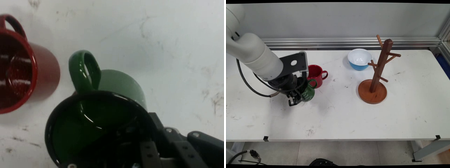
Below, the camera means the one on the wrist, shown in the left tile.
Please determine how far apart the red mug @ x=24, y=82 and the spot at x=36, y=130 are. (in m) Estimated: 0.078 metres.
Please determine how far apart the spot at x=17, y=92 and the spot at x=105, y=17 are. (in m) Estimated: 0.178 metres.
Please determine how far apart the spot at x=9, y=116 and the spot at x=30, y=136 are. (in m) Estimated: 0.047 metres.
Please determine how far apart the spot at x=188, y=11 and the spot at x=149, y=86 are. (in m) Estimated: 0.121 metres.
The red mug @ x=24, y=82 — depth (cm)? Estimated at 32.8 centimetres.
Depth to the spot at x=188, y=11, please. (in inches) Looks like 12.1 inches.
